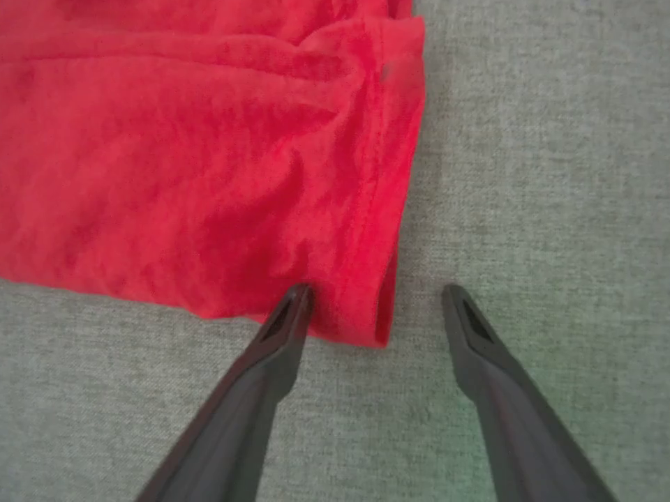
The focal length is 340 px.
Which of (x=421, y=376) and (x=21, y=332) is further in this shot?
(x=21, y=332)

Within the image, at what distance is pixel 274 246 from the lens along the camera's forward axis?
10.3 centimetres

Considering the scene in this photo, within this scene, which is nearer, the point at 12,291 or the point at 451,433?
the point at 451,433

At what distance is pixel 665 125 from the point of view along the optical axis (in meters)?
0.089

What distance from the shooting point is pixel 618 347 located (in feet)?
0.293

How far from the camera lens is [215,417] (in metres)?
0.068

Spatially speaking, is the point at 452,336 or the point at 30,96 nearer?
the point at 452,336

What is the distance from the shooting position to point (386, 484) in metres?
0.101

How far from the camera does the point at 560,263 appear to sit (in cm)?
9.2

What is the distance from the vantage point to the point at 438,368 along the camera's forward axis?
0.321 ft

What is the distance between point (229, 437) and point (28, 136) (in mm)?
114

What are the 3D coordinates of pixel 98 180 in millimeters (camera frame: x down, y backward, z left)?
(-20, -106, 67)

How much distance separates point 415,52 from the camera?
0.093m

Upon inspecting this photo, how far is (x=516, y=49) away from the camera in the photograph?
0.320ft

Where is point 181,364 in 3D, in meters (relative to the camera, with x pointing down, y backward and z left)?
(0.035, -0.111, 0.047)

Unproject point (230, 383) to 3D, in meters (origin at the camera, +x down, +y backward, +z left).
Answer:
(0.027, -0.074, 0.021)

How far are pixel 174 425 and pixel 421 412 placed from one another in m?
0.077

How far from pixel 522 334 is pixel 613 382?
30 mm

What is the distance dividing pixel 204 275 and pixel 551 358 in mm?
102

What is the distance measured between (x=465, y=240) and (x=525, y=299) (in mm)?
24

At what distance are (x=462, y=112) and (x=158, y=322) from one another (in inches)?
4.41
